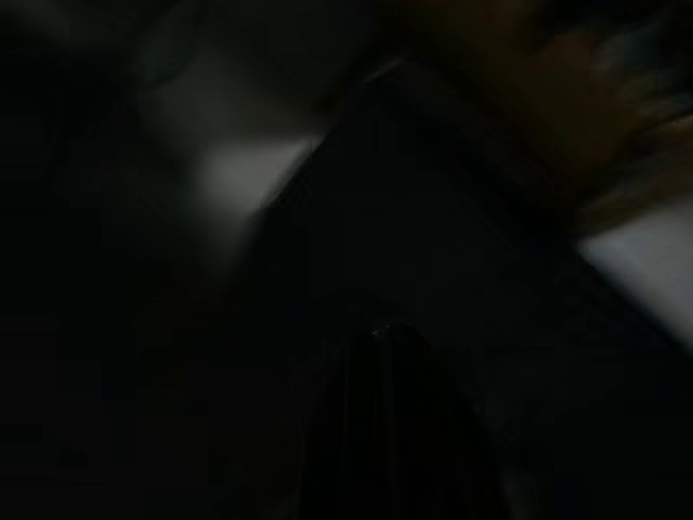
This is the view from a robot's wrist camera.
sensor-to-point at x=200, y=35 distance - 86.5 cm.
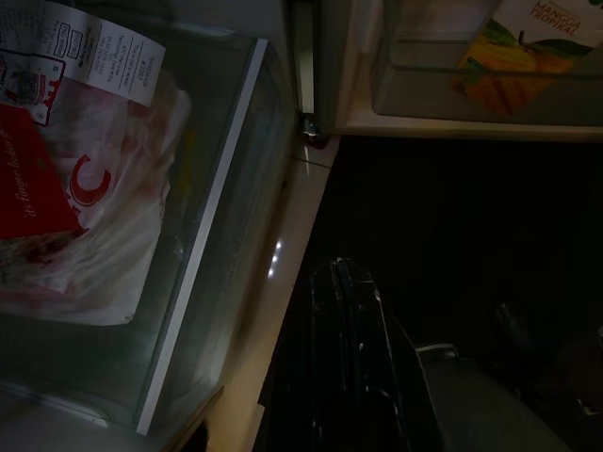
sensor-to-point at x=43, y=34 distance - 32.0 cm.
